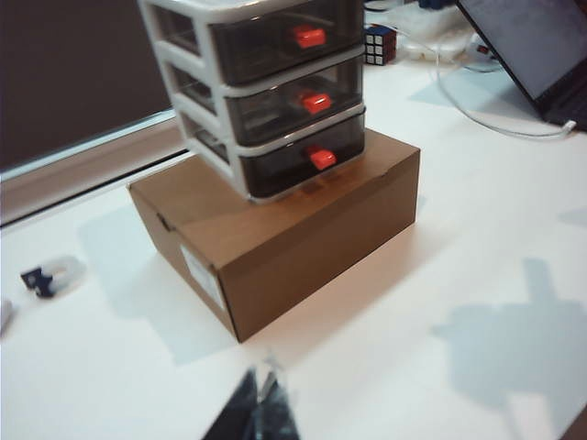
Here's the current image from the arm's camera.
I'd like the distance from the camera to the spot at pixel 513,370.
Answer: 31.6 centimeters
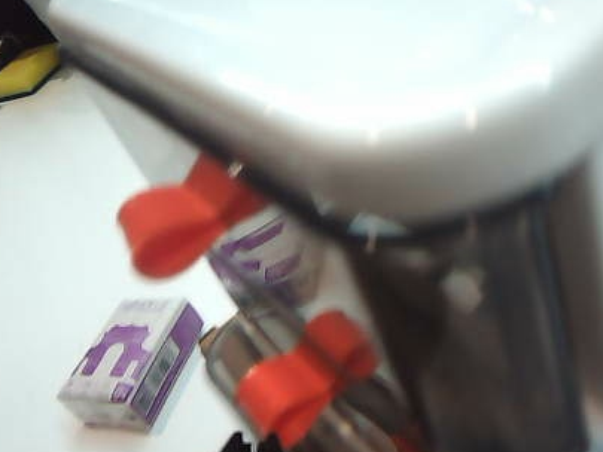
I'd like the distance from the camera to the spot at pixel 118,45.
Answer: 10.7 centimeters
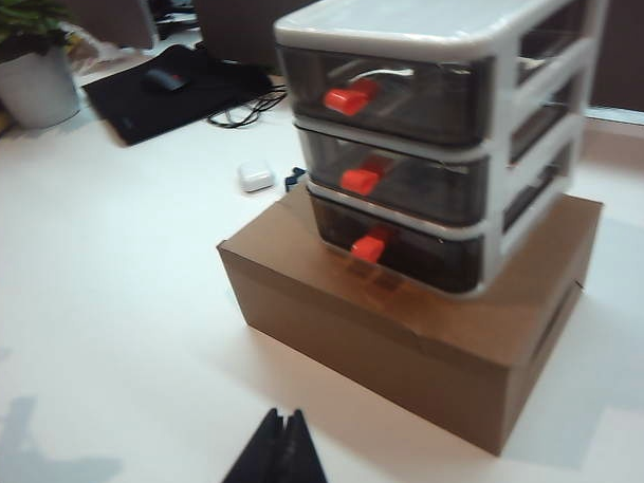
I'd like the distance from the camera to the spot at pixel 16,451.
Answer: 37.1 centimeters
